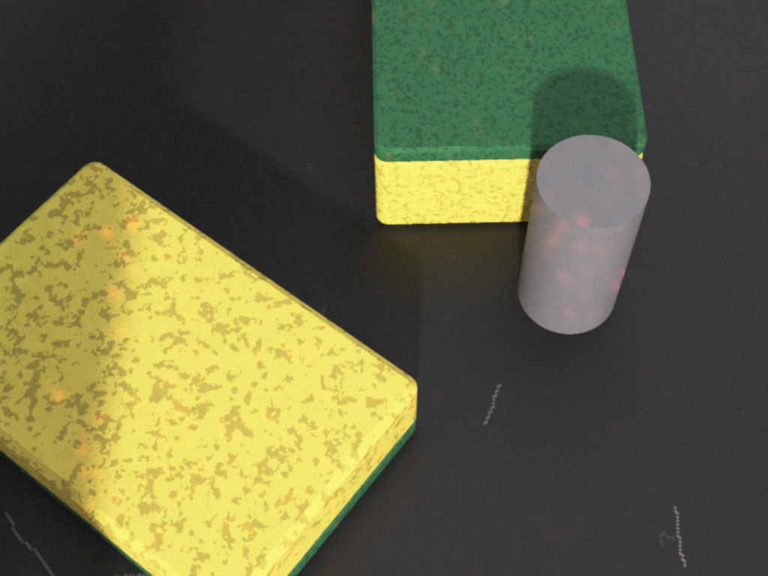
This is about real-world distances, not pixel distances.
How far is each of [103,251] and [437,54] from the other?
104 millimetres

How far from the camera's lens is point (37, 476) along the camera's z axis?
293 mm

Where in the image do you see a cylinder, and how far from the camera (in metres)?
[581,232], 0.284 metres

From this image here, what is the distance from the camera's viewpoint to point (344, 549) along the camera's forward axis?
29.9cm

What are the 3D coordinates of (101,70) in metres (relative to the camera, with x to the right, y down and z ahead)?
(-0.088, -0.068, 0.376)

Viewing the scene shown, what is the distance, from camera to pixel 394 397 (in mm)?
291

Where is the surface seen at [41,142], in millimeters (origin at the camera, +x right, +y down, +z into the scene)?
(-103, -44, 362)

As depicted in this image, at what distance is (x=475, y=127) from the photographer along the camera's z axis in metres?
0.317

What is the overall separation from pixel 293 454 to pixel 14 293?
0.085m

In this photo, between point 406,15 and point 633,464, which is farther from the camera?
point 406,15

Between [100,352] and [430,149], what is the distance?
9.9 centimetres

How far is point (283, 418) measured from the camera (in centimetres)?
28.8

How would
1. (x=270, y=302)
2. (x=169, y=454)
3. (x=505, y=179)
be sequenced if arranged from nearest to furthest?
(x=169, y=454)
(x=270, y=302)
(x=505, y=179)

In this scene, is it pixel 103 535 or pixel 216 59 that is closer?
pixel 103 535

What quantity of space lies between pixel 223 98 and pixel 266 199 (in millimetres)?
40

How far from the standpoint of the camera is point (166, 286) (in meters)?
0.307

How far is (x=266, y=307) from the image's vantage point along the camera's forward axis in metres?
0.304

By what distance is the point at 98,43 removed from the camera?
0.381 m
